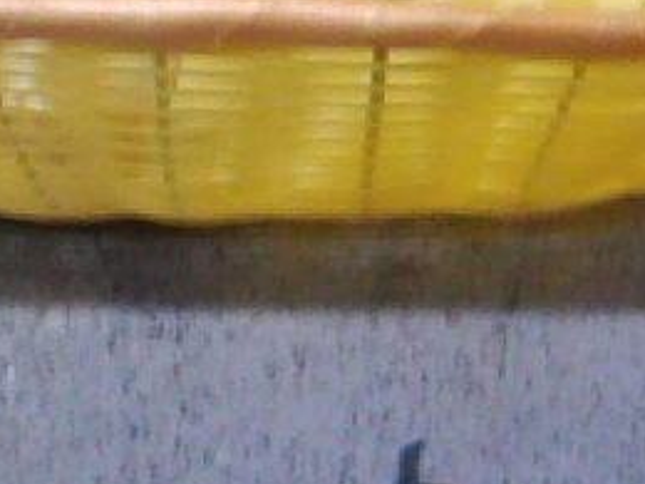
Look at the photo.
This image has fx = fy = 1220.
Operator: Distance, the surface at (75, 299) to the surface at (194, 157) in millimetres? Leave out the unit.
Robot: 53
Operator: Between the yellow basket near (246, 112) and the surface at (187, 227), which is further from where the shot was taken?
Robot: surface at (187, 227)
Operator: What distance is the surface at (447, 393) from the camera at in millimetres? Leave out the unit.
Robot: 258
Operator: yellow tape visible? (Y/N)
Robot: N
